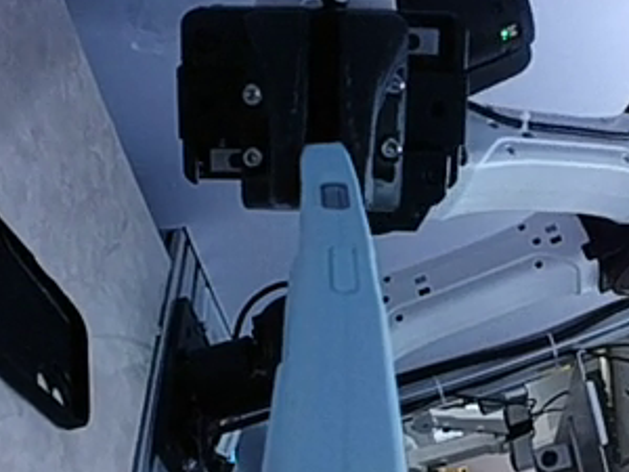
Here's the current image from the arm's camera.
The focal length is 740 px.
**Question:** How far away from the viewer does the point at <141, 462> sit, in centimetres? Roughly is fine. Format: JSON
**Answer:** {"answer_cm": 48}

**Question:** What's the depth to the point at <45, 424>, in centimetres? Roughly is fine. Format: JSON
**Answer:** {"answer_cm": 36}

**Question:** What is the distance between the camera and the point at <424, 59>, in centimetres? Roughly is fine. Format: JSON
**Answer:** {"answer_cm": 25}

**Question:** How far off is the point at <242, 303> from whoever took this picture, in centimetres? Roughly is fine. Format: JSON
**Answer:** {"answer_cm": 83}

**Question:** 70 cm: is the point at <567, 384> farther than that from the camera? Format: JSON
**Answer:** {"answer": true}

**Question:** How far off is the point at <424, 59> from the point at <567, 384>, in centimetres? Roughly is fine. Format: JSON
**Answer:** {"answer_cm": 75}

